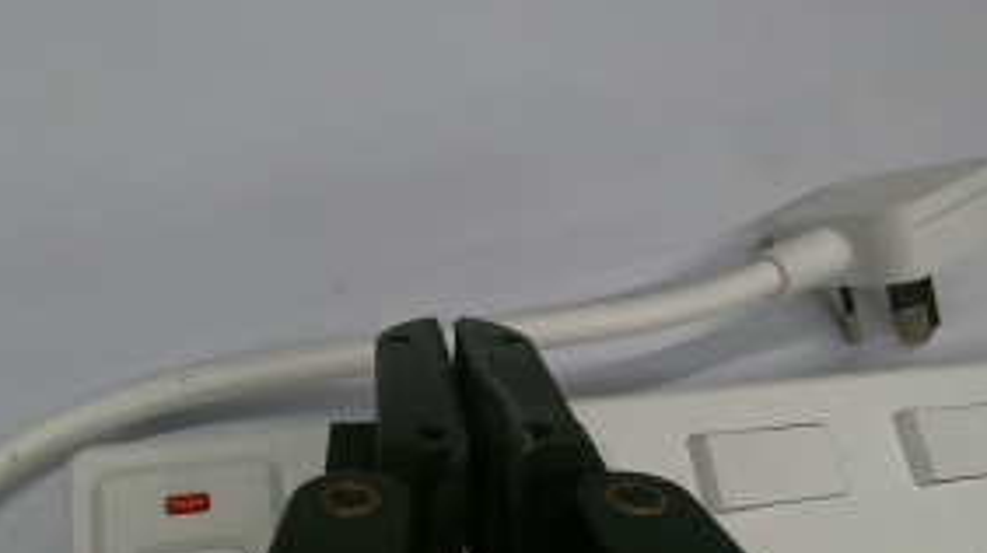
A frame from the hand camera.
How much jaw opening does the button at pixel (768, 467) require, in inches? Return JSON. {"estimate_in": 0.5}
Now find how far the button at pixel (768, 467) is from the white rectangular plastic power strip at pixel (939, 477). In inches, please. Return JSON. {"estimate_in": 1.3}
